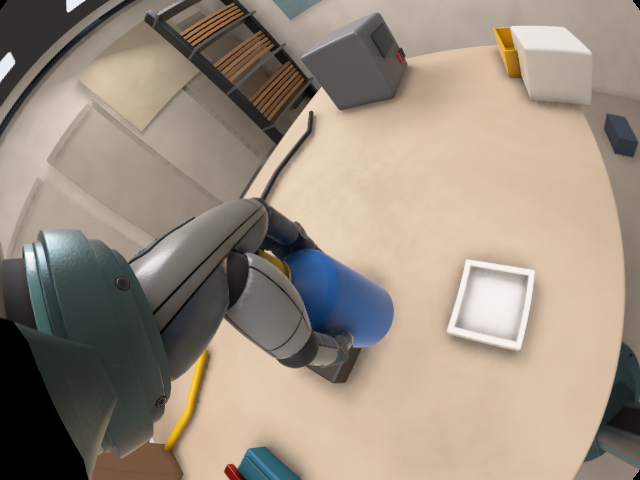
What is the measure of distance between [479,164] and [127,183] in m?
2.310

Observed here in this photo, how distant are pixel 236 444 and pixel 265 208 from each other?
0.551m

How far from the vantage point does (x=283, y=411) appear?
0.362 metres

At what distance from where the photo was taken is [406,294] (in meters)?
0.356

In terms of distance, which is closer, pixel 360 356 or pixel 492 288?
pixel 492 288

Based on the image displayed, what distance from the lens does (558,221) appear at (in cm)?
24.0

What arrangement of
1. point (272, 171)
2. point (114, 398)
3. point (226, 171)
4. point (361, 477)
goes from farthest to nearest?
point (226, 171), point (272, 171), point (361, 477), point (114, 398)

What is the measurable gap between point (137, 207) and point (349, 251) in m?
2.048

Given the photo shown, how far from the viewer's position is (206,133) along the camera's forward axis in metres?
2.003

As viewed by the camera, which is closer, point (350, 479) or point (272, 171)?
point (350, 479)

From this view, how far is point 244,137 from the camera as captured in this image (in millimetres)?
2319

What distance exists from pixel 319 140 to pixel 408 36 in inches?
67.31

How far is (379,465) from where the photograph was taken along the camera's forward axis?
0.228 m

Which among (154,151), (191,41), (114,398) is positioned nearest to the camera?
(114,398)

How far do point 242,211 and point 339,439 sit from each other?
0.382 meters

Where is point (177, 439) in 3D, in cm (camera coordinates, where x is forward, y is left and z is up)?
(45.2, 43.9, -61.5)

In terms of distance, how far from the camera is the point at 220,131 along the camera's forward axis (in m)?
2.107

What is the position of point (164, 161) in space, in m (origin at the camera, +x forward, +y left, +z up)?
(1.795, 1.444, 0.729)

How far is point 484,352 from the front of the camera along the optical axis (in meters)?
0.242

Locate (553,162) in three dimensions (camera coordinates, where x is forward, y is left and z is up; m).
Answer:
(0.273, -0.437, 0.145)

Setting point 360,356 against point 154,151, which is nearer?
point 360,356

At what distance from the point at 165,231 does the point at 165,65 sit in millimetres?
1636

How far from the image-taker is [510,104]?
379mm
